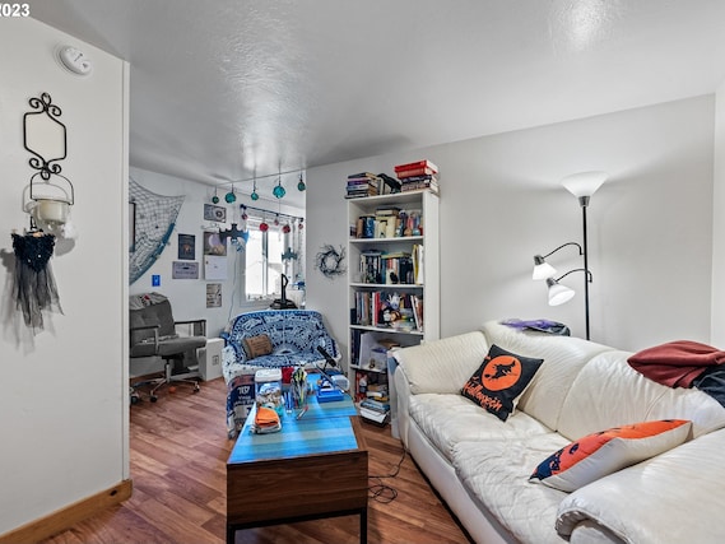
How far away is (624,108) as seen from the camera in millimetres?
2068

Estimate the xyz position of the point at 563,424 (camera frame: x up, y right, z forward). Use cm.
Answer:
(-77, 102, 159)

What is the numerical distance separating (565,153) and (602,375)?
62.1 inches

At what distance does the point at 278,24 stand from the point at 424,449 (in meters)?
2.24

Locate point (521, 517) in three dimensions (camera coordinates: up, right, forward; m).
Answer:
(-0.82, 0.53, 1.06)

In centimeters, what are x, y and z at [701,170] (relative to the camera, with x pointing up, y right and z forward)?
(62, 206, 187)

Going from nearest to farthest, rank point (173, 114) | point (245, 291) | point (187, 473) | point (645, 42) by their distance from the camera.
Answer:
point (645, 42)
point (187, 473)
point (173, 114)
point (245, 291)

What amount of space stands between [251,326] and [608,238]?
303 centimetres

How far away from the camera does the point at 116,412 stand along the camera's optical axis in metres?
1.76

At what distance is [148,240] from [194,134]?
162cm

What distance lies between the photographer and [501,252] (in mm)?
2514

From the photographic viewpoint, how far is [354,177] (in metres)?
2.86

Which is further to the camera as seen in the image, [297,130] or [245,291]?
[245,291]

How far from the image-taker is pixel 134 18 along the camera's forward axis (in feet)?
4.85

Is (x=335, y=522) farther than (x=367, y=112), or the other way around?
(x=367, y=112)

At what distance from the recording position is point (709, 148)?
6.06ft

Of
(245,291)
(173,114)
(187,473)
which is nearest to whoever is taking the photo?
(187,473)

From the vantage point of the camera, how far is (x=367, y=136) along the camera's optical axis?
8.76 feet

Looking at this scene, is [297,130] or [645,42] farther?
[297,130]

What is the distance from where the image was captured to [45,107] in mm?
1537

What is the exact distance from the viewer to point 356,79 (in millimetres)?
1863

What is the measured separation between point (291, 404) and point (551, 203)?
7.27 feet

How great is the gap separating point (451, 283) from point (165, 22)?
2371 millimetres
